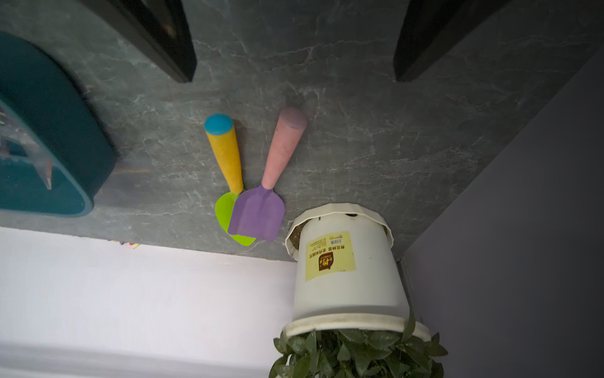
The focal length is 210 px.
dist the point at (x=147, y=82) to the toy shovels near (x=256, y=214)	18.2 cm
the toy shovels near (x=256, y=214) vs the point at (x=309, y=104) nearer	the point at (x=309, y=104)
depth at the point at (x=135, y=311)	36.8 cm
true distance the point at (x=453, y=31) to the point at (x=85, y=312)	56.3 cm
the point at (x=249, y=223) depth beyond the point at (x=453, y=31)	24.0 cm
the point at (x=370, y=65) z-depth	18.0 cm
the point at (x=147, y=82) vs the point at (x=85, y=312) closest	the point at (x=147, y=82)
